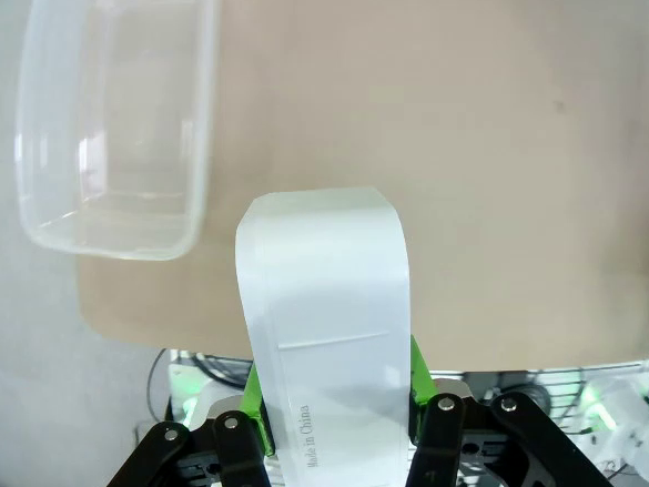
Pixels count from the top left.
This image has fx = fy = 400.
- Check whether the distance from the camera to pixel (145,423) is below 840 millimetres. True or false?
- false
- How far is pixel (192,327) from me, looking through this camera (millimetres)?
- 485 millimetres
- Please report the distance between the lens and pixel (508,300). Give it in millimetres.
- 480 millimetres
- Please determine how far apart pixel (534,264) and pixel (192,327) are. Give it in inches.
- 17.6 inches
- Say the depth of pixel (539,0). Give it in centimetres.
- 39.2 centimetres
